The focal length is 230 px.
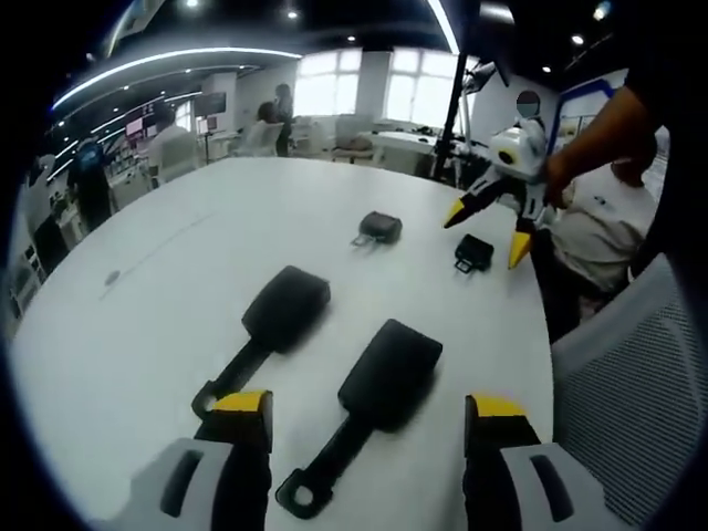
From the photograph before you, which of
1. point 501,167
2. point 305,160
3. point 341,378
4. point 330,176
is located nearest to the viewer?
point 341,378

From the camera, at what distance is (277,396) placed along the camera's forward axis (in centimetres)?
15.4

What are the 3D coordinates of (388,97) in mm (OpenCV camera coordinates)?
(514, -3711, 3503)

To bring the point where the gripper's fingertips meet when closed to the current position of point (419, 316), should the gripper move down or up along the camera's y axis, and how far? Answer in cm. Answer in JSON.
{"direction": "up", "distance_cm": 2.8}

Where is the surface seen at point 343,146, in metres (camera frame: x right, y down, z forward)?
(-0.300, -2.201, 3.217)

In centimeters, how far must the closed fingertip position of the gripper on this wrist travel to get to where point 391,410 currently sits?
3.2

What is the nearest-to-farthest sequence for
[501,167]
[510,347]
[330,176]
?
[510,347] → [501,167] → [330,176]

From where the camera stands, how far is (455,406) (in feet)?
0.52

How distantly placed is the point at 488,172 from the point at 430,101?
14.835 feet

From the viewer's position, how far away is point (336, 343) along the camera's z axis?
19.7 cm

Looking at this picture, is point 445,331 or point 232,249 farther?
point 232,249

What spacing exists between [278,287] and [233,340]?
0.211 feet

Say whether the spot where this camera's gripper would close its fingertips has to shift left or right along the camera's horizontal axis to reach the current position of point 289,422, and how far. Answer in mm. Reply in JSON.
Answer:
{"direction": "left", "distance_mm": 55}

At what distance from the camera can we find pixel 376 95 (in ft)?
11.41

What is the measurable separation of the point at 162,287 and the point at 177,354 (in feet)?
0.40

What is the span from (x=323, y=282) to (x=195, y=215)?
1.217 feet

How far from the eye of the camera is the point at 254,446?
2.53 inches

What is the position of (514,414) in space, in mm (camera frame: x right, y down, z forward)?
(67, 56, 76)

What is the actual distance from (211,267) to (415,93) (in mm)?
4855

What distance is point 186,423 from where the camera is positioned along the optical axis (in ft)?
0.39

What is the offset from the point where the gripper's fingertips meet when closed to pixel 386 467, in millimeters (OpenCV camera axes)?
(12, 61, 6)

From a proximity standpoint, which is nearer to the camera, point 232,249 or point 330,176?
point 232,249

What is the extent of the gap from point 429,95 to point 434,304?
4.77m

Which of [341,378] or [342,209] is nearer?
[341,378]

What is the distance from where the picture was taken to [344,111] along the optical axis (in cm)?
382.0

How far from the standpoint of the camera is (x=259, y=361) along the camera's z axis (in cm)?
17.3

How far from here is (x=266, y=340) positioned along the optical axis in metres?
0.17
